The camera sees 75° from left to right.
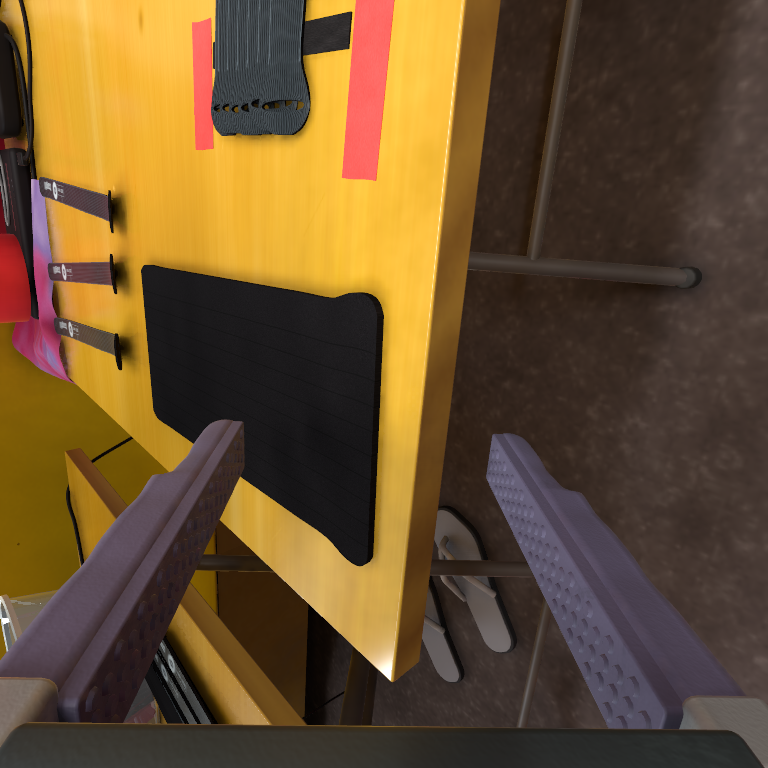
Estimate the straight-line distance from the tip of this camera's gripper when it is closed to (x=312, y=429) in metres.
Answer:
0.038

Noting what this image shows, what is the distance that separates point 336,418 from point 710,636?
0.646m

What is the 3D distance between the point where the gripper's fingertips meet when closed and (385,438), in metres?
0.008

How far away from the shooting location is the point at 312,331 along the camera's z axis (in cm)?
18.6

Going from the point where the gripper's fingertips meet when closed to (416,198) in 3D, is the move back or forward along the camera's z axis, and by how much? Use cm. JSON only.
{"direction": "back", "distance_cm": 2.2}

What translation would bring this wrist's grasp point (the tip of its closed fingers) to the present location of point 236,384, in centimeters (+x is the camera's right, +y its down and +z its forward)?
(-6.4, -2.2, 7.0)

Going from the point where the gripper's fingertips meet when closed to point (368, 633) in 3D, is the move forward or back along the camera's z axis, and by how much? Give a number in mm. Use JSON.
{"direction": "forward", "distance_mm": 31}

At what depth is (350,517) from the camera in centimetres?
18.8

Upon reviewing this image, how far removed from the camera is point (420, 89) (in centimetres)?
13.8

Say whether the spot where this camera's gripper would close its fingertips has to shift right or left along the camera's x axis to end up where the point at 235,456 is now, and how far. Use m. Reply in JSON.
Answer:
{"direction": "left", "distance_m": 0.039}

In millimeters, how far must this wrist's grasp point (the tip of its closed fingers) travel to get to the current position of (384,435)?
9

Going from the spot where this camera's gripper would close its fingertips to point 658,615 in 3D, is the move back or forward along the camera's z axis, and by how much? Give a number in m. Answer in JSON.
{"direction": "back", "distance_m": 0.078}

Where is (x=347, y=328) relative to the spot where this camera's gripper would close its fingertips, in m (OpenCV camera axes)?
(-0.007, -0.041, 0.005)

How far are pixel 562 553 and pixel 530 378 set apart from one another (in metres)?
0.628

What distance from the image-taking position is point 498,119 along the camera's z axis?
681 millimetres

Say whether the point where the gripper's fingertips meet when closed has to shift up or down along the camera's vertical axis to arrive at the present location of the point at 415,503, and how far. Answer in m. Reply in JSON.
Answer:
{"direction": "down", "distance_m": 0.018}

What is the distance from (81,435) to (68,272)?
0.312 meters

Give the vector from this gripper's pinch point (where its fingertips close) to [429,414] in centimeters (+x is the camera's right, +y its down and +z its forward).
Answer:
(2.0, -1.2, -0.6)

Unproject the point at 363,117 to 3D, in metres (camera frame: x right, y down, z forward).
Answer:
(-0.006, -0.082, 0.154)

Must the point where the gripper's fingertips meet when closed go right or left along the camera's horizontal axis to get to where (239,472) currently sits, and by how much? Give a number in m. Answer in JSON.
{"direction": "left", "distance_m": 0.040}
